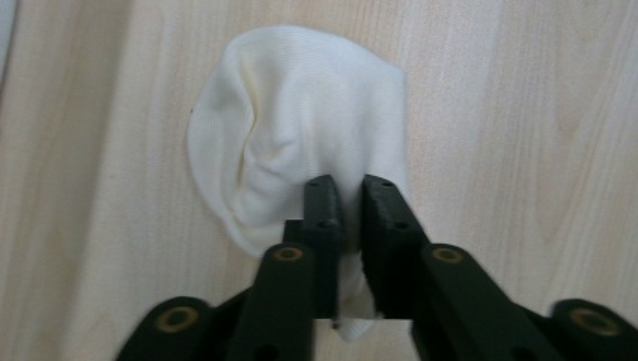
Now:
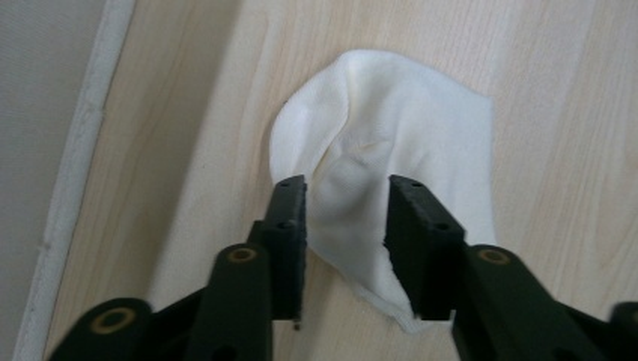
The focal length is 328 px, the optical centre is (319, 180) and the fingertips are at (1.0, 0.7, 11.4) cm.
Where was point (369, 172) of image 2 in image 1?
[283, 177]
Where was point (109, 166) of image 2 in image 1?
[9, 185]
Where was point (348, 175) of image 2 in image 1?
[265, 182]
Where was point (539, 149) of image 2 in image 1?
[467, 126]
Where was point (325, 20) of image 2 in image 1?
[224, 6]
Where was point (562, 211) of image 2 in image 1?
[498, 188]
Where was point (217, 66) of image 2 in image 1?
[115, 71]
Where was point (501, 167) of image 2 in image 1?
[427, 147]
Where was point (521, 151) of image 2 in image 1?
[447, 127]
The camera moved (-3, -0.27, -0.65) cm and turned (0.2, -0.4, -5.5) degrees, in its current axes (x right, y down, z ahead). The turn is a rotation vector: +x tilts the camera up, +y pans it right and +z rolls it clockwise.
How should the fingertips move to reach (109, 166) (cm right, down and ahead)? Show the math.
In image 1: (9, 185)
Lens distortion: small
Corrected for the turn = (9, 185) rotated by (-0.2, 0.4, 5.5) degrees = (14, 157)
Disparity in x = 14 - 109 = -95 px
Pixels from centre = 14 - 319 = -305 px
Depth = (focal length * move right - pixels from centre * move ahead) / disparity = (328 * (-3) - (-305) * (-0.65)) / (-95) = (-984 - 198.25) / (-95) = -1182.25 / (-95) = 12.4 cm
Right of the camera = (x - centre x) * depth / focal length = (109 - 319) * 12.4 / 328 = -7.9 cm
Down from the camera = (y - centre y) * depth / focal length = (166 - 180) * 12.4 / 328 = -0.5 cm
Offset = (right, down, depth) - fingertips = (-7.9, -0.5, 12.4) - (1.0, 0.7, 11.4) = (-8.9, -1.2, 1.0) cm
Between the fingers? no
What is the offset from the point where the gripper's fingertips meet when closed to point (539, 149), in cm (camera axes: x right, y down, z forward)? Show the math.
In image 1: (467, 126)
Lens distortion: small
Corrected for the turn = (467, 126) rotated by (-0.2, 0.4, 5.5) degrees = (474, 142)
Disparity in x = 474 - 539 = -65 px
Pixels from centre = 474 - 319 = 155 px
Depth = (focal length * move right - pixels from centre * move ahead) / disparity = (328 * (-3) - 155 * (-0.65)) / (-65) = (-984 - (-100.75)) / (-65) = -883.25 / (-65) = 13.6 cm
Right of the camera = (x - centre x) * depth / focal length = (539 - 319) * 13.6 / 328 = 9.1 cm
Down from the camera = (y - centre y) * depth / focal length = (149 - 180) * 13.6 / 328 = -1.3 cm
Offset = (right, down, depth) - fingertips = (9.1, -1.3, 13.6) - (1.0, 0.7, 11.4) = (8.1, -2.0, 2.2) cm
Between the fingers? no
